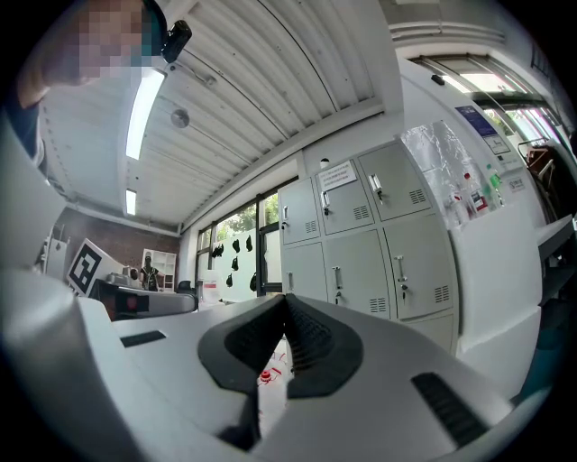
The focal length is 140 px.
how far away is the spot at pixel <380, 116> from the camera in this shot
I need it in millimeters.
about 1097 mm
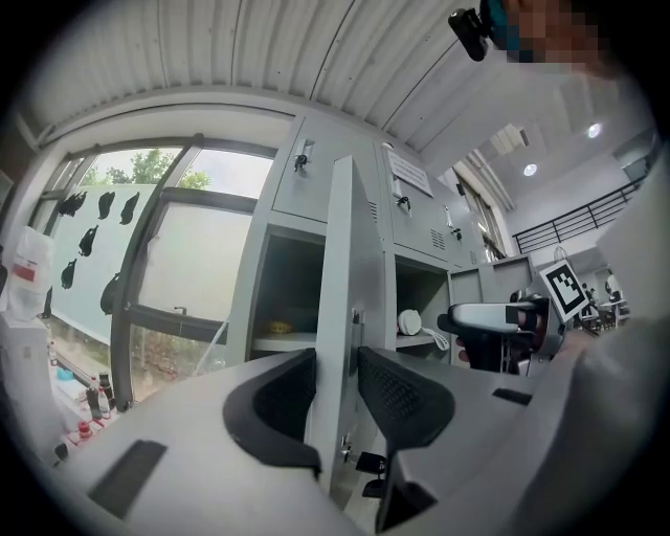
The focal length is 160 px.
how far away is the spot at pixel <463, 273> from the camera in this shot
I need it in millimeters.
about 419 mm
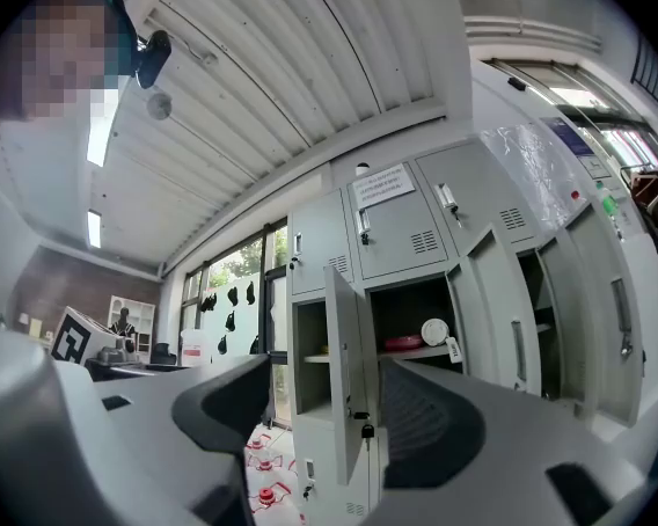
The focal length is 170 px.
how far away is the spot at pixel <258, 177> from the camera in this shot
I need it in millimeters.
about 1811 mm
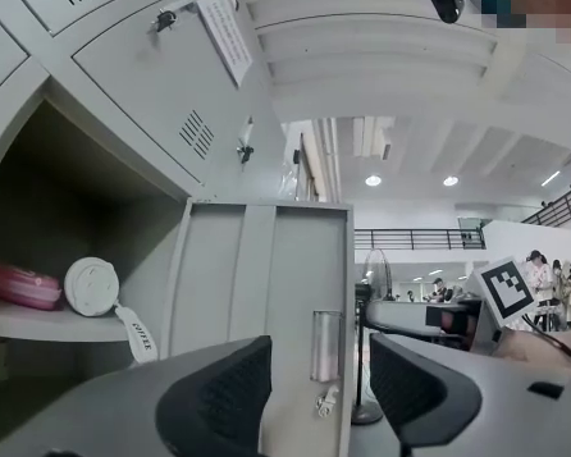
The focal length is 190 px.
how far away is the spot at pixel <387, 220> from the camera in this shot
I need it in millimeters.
about 6350 mm
